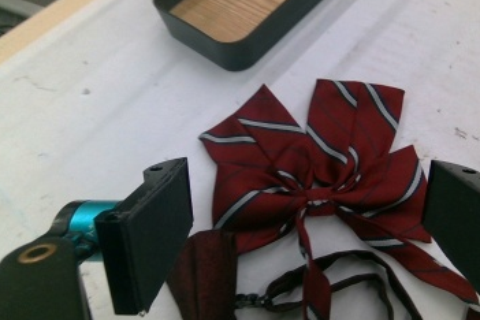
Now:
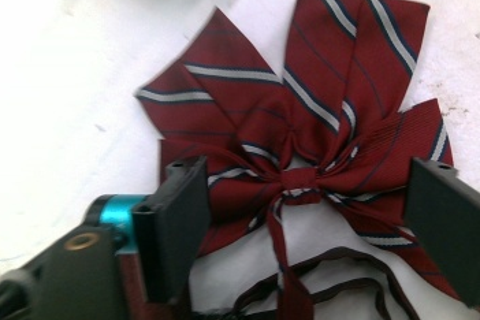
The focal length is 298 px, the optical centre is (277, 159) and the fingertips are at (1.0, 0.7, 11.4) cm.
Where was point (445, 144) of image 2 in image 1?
[421, 177]
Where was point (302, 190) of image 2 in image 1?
[321, 201]
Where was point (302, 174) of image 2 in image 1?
[321, 191]
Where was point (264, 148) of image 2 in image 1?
[293, 175]
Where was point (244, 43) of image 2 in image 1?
[280, 107]
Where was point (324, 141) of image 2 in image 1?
[336, 172]
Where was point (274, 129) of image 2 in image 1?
[299, 163]
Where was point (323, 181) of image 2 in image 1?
[336, 196]
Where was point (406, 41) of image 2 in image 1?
[390, 111]
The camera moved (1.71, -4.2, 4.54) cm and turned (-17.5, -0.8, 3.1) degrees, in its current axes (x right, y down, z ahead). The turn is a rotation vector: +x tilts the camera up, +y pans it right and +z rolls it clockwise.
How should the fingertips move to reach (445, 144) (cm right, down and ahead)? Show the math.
Match in image 1: (421, 177)
Lens distortion: small
Without the rotation = (421, 177) rotated by (17.5, 0.8, -3.1) degrees = (429, 76)
Shift in y = 76 − 144 = -68 px
Pixels from centre = 76 − 159 = -83 px
Depth = (focal length × move down − pixels from centre × move ahead) / shift = (298 × (-4.2) − (-83) × 4.54) / (-68) = (-1251.6 − (-376.82)) / (-68) = -874.78 / (-68) = 12.9 cm
Right of the camera = (x − centre x) × depth / focal length = (445 − 277) × 12.9 / 298 = 7.3 cm
Down from the camera = (y − centre y) × depth / focal length = (144 − 159) × 12.9 / 298 = -0.6 cm
From the fingertips = (right, down, depth) − fingertips = (7.3, -0.6, 12.9) − (1.0, 0.7, 11.4) = (6.3, -1.3, 1.5) cm
Between the fingers? no
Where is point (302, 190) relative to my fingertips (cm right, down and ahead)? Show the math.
Match in image 1: (321, 201)
Lens distortion: small
Without the rotation = (321, 201) rotated by (17.5, 0.8, -3.1) degrees = (325, 107)
Shift in y = 107 − 190 = -83 px
Pixels from centre = 107 − 159 = -52 px
Depth = (focal length × move down − pixels from centre × move ahead) / shift = (298 × (-4.2) − (-52) × 4.54) / (-83) = (-1251.6 − (-236.08)) / (-83) = -1015.52 / (-83) = 12.2 cm
Right of the camera = (x − centre x) × depth / focal length = (302 − 277) × 12.2 / 298 = 1.0 cm
Down from the camera = (y − centre y) × depth / focal length = (190 − 159) × 12.2 / 298 = 1.3 cm
From the fingertips = (right, down, depth) − fingertips = (1.0, 1.3, 12.2) − (1.0, 0.7, 11.4) = (0.0, 0.6, 0.8) cm
Between the fingers? maybe
